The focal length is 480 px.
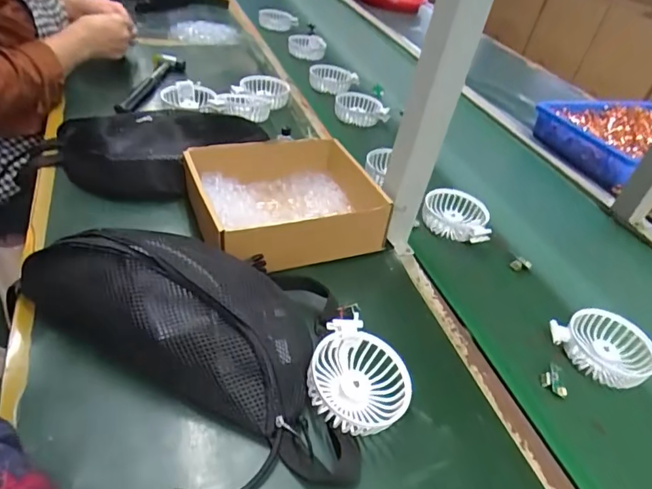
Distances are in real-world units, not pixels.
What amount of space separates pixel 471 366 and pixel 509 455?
0.093m

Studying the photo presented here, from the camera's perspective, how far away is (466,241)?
0.640 meters

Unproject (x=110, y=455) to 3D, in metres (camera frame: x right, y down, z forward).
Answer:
(-0.167, 0.163, 0.371)

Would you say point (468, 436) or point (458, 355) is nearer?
point (468, 436)

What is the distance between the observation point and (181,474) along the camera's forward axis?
36.6cm

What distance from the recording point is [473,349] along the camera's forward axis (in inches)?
19.85

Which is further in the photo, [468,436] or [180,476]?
[468,436]

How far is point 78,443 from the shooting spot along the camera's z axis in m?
0.377

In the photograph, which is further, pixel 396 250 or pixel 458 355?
pixel 396 250

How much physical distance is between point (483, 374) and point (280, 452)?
21.9 cm

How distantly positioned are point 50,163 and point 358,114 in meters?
0.501

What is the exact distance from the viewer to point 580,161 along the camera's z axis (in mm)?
877

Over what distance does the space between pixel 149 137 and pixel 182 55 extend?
0.370 m

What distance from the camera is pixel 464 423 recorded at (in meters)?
0.428

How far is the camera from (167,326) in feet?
1.345

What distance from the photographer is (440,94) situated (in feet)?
1.597

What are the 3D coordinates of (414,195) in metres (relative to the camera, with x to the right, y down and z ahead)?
(0.105, -0.058, 0.574)

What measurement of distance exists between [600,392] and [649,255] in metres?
0.369

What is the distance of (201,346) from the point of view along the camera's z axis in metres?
0.396

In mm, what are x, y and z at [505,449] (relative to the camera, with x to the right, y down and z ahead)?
(155, 177, 415)

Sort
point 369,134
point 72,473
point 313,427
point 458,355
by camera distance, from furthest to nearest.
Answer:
point 369,134 → point 458,355 → point 313,427 → point 72,473

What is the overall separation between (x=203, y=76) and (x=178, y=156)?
41.5cm

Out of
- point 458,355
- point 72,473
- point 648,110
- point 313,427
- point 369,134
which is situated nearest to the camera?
point 72,473
